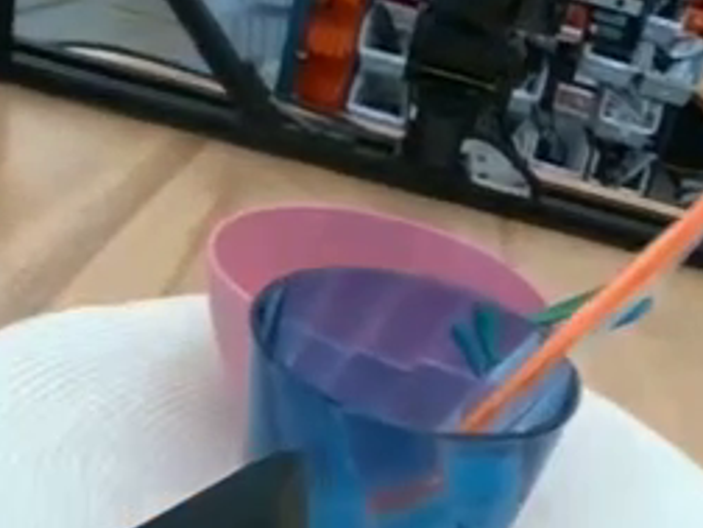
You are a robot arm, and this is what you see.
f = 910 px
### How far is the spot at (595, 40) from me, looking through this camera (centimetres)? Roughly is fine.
~219 centimetres

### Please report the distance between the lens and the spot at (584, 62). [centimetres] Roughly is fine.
~219 centimetres

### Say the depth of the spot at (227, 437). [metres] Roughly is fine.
~0.38 metres

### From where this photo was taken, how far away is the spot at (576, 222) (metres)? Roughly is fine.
~0.74 metres

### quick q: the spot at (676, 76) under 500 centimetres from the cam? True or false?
true

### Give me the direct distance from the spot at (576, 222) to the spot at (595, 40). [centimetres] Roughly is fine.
~160 centimetres

